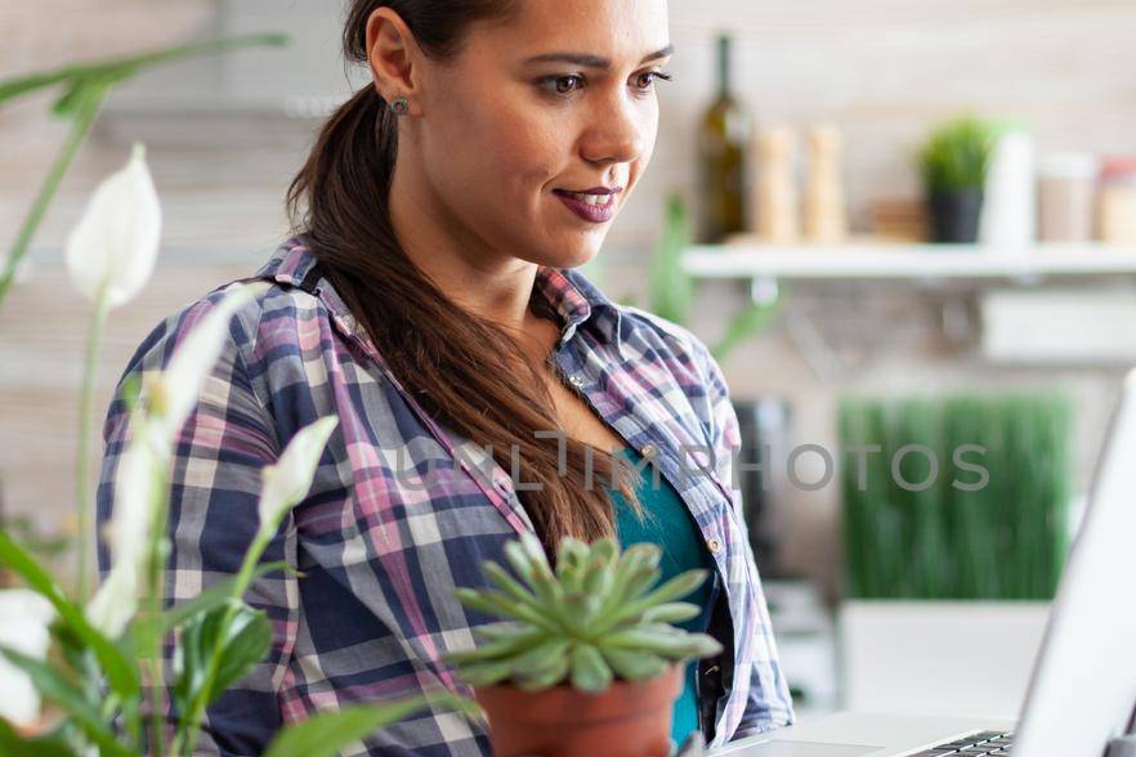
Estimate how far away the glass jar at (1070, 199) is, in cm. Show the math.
Edge pixels: (1067, 154), (1067, 243)
True size ~ 14.3 cm
Apparent size = 243 - 154 = 89 px
Focal length ~ 2040 px
Distance from the camera = focal length * true size / apparent size = 2040 * 14.3 / 89 = 327.8 cm
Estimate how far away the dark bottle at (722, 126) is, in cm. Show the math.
Edge pixels: (724, 33), (722, 244)
True size ~ 33.8 cm
Apparent size = sqrt((724 - 722)**2 + (244 - 33)**2) = 211 px
Distance from the camera = focal length * true size / apparent size = 2040 * 33.8 / 211 = 326.8 cm
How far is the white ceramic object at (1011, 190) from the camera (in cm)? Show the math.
Edge pixels: (1008, 129), (1008, 250)
True size ~ 19.3 cm
Apparent size = 250 - 129 = 121 px
Distance from the camera = focal length * true size / apparent size = 2040 * 19.3 / 121 = 325.4 cm
